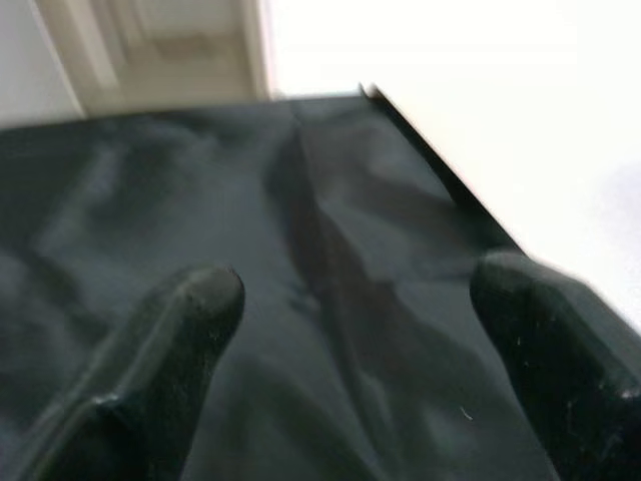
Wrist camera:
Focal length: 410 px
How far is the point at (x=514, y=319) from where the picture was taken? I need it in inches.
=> 3.2
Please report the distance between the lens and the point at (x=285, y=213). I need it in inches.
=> 12.3
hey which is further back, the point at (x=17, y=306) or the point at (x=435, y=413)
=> point at (x=17, y=306)
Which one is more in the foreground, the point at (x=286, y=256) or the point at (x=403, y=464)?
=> point at (x=403, y=464)
